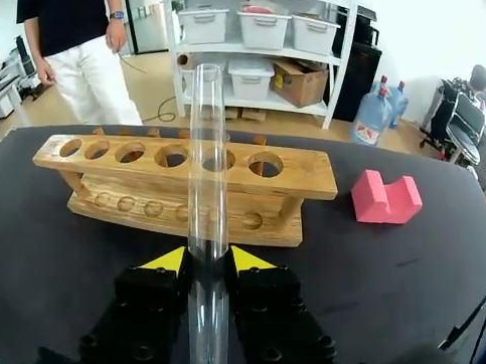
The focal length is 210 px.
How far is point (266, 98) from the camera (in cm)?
144.4
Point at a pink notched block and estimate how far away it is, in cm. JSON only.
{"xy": [393, 203], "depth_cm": 17.1}
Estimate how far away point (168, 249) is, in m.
0.176
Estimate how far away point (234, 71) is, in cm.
129.9
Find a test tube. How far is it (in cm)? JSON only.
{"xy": [208, 304], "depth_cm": 9.1}
